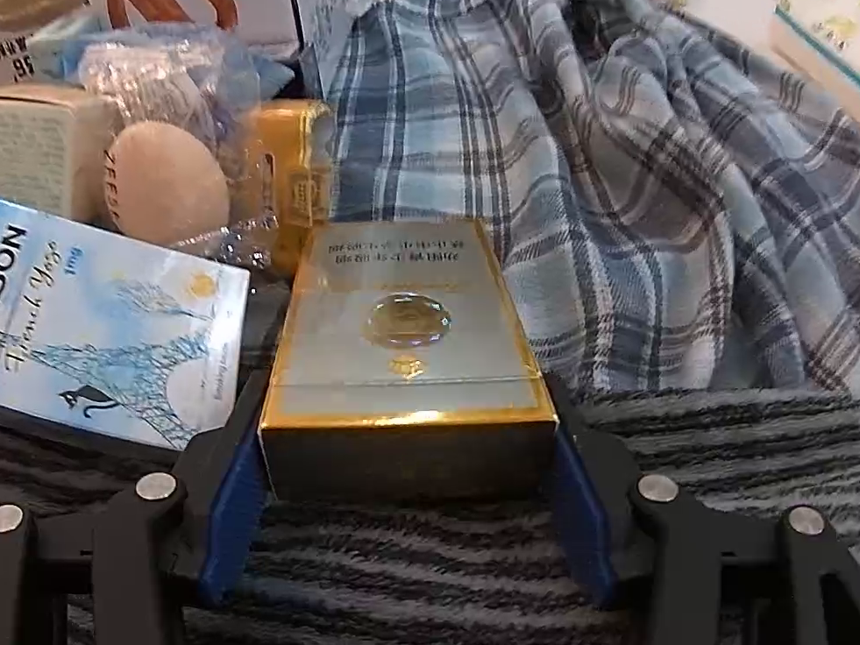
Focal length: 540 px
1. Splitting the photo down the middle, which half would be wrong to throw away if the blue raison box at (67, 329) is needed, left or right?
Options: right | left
left
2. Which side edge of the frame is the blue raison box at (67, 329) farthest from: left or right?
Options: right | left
right
